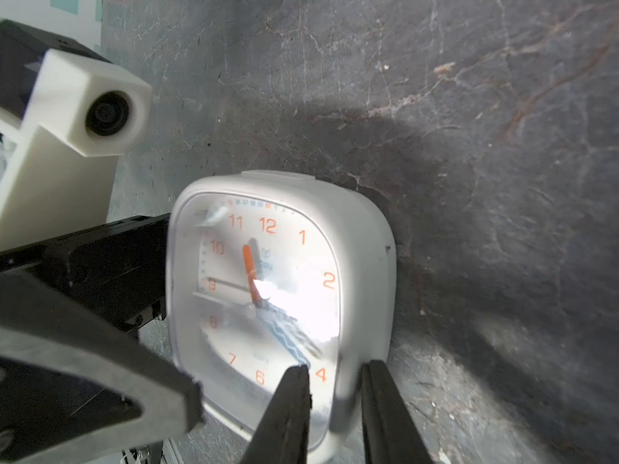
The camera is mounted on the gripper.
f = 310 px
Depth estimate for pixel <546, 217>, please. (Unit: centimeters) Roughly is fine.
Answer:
8cm
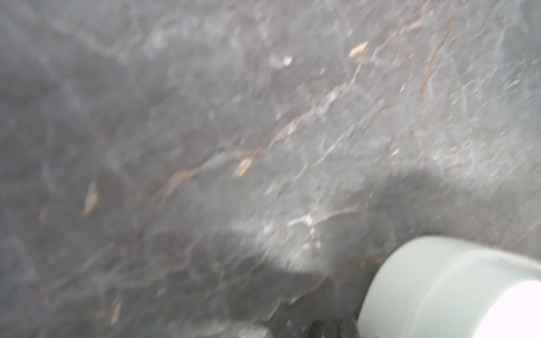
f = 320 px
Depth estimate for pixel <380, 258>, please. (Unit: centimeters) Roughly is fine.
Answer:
10cm
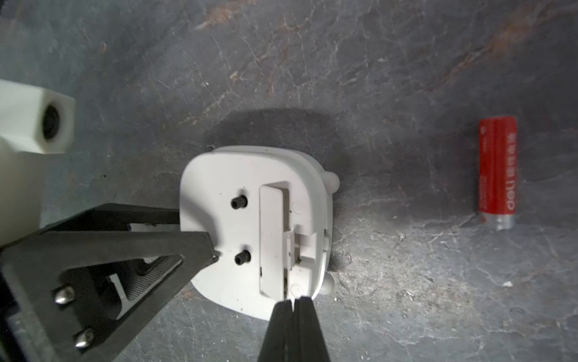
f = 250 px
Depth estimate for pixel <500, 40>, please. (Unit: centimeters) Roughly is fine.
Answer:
11cm
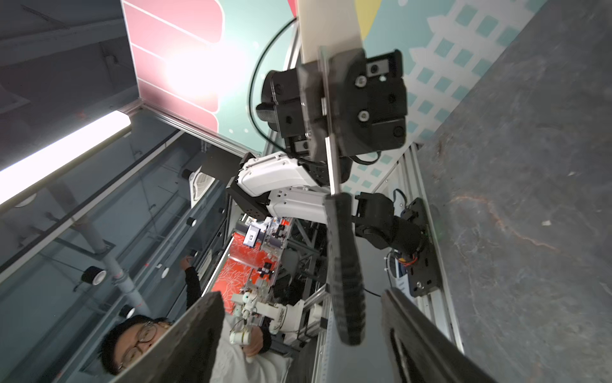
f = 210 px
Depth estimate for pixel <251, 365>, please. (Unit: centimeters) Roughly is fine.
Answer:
92cm
